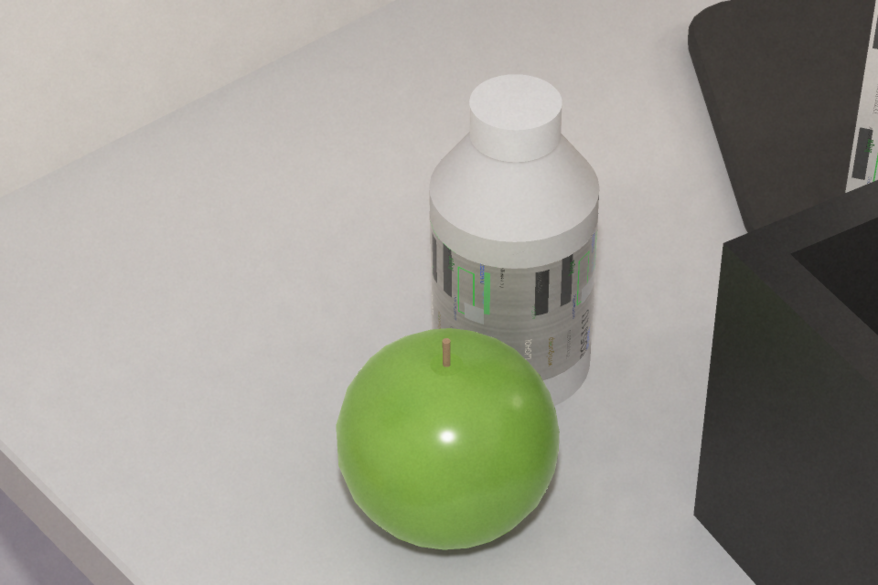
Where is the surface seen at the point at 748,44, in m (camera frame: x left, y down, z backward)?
(-0.131, -0.105, -0.859)

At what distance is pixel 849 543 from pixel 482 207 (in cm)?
16.1

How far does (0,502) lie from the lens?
0.897 meters

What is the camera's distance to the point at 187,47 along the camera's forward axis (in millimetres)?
831

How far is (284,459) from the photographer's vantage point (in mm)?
698

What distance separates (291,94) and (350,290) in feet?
0.415

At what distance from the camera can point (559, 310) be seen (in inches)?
26.94

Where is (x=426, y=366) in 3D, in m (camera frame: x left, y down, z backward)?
(0.004, 0.023, -0.635)

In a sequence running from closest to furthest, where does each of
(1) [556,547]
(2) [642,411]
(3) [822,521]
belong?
(3) [822,521] → (1) [556,547] → (2) [642,411]

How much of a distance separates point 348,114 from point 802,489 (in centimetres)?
30.8

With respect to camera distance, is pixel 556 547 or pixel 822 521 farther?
pixel 556 547

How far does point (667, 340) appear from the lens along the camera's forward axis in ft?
2.425

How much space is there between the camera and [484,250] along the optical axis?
26.11 inches

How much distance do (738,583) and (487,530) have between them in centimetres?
8.5

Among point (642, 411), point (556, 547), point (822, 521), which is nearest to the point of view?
point (822, 521)

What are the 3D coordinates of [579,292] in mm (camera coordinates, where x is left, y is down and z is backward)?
(-48, 0, -687)

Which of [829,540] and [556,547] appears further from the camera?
[556,547]

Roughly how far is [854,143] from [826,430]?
118mm

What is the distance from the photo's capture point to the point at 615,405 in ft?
2.346

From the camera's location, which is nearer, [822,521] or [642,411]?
[822,521]

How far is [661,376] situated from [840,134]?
151 millimetres

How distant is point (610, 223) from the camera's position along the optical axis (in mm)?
788

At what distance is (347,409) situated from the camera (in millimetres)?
645
